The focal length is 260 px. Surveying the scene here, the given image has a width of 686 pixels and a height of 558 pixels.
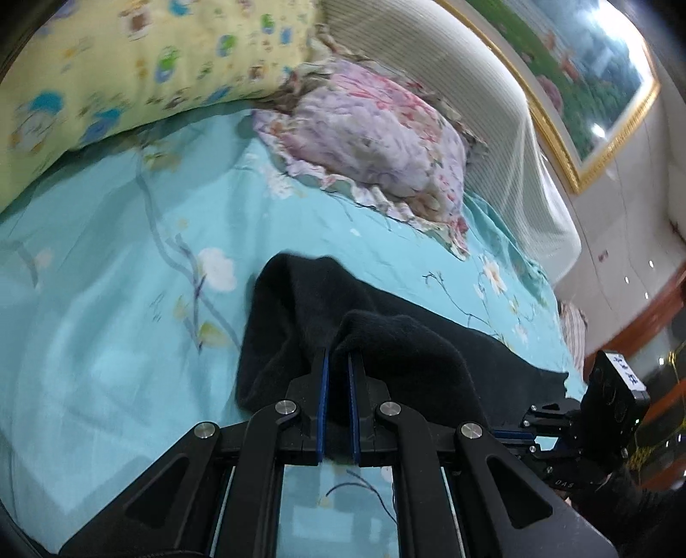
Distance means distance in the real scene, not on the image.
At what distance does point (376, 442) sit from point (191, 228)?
17.1 cm

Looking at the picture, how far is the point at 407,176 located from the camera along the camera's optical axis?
0.37m

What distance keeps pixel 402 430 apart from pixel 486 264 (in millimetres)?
619

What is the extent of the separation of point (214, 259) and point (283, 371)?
0.09 metres

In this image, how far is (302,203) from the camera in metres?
0.27

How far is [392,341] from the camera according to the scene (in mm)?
121

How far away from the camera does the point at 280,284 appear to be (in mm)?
161

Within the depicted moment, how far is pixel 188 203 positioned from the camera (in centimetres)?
17.1

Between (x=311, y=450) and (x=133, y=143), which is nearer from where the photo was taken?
(x=311, y=450)

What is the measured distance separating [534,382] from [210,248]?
1.694 feet

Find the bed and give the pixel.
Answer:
[107,301]

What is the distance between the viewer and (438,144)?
394mm

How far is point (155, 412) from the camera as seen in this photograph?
0.09 m

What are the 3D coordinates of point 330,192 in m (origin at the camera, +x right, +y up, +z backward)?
(-0.008, 0.118, -0.312)

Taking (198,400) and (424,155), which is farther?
(424,155)

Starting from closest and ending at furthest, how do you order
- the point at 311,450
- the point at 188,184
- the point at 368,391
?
1. the point at 311,450
2. the point at 368,391
3. the point at 188,184

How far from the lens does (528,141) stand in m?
0.47

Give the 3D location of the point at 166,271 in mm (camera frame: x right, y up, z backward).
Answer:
(-101, 10, -133)
